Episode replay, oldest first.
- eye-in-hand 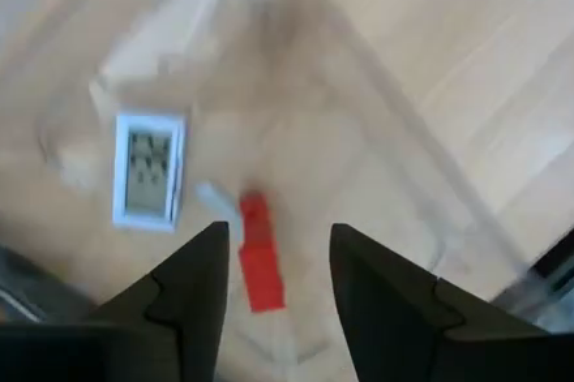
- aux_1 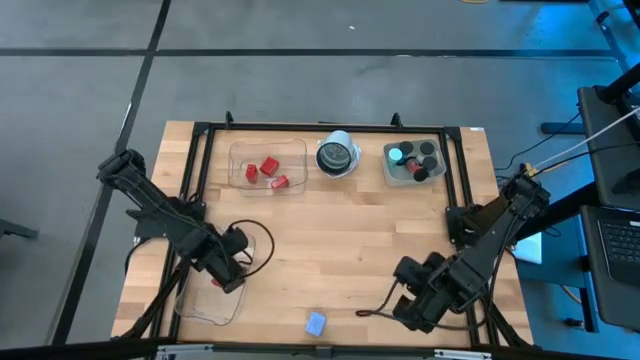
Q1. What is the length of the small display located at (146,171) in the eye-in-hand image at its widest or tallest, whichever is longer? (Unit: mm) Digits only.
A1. 63

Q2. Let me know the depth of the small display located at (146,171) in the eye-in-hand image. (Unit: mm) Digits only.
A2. 225

